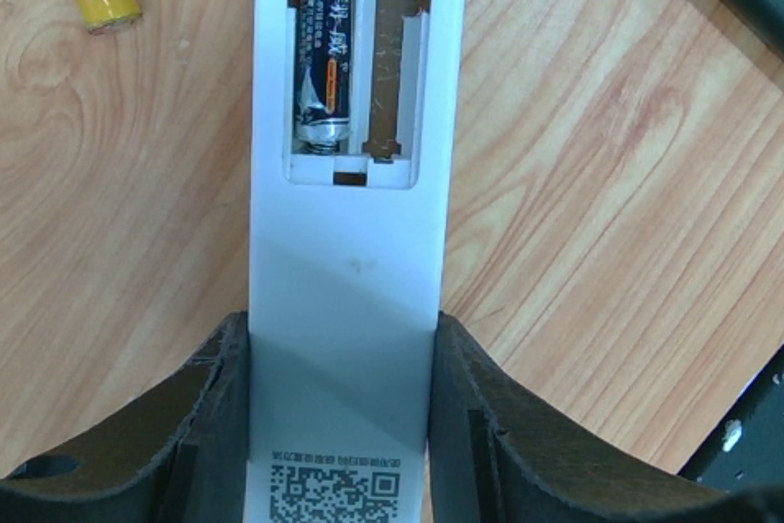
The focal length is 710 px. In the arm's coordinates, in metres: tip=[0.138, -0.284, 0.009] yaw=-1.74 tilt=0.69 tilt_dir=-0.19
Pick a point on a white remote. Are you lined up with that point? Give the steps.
White remote: at (346, 248)
Where the gripper would land if it went straight down: (342, 328)
Gap right in the picture ≈ -0.001 m
Gap up in the picture ≈ 0.021 m
Picture right, in the arm's axes = (cos(yaw), sin(yaw)) = (cos(-1.74), sin(-1.74)) = (-0.168, -0.986)
Picture up, in the arm's axes = (-sin(yaw), cos(yaw)) = (0.986, -0.168)
Move = gap right × picture right + gap up × picture up = -0.001 × (-0.168, -0.986) + 0.021 × (0.986, -0.168) = (0.021, -0.003) m
Target = tip + move = (0.138, -0.284) + (0.021, -0.003) = (0.159, -0.287) m
Distance to move = √(0.021² + (-0.003)²) = 0.021 m
Lined up (within 0.02 m)? 0.021 ≥ 0.02, so no
